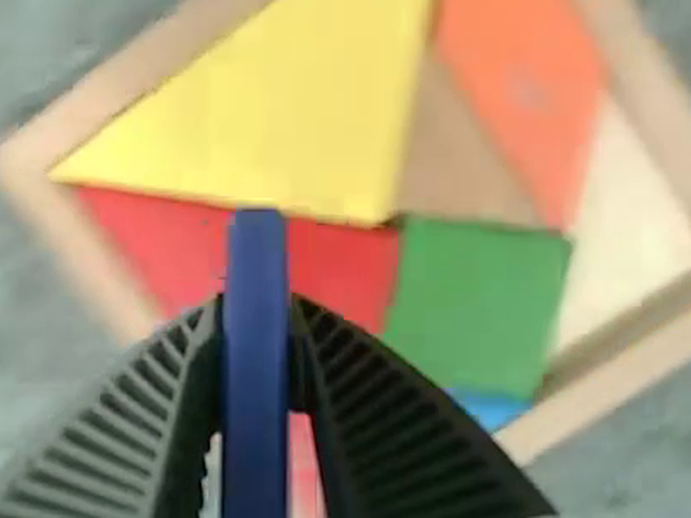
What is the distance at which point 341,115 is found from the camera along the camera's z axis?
13.2 centimetres

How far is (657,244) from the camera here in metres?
0.14

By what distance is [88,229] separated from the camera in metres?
0.14

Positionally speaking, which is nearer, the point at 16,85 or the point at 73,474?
the point at 73,474

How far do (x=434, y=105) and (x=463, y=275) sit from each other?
0.110ft

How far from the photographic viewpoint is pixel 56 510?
0.08 m

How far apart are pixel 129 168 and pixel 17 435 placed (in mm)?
64

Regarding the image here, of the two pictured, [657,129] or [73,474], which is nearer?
[73,474]

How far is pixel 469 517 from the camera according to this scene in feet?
0.28

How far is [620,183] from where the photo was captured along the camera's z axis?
139 millimetres

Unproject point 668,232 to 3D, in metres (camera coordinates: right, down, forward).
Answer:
(0.058, -0.005, 0.143)

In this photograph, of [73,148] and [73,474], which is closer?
[73,474]

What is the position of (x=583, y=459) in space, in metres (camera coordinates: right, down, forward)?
(0.049, 0.041, 0.166)

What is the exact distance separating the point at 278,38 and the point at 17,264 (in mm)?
67

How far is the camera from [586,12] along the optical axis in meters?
0.12

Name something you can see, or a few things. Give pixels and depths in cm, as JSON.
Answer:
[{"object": "wooden tray", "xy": [43, 185], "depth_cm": 13.5}]

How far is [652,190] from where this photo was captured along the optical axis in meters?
0.14

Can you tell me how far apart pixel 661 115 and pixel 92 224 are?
0.10 metres
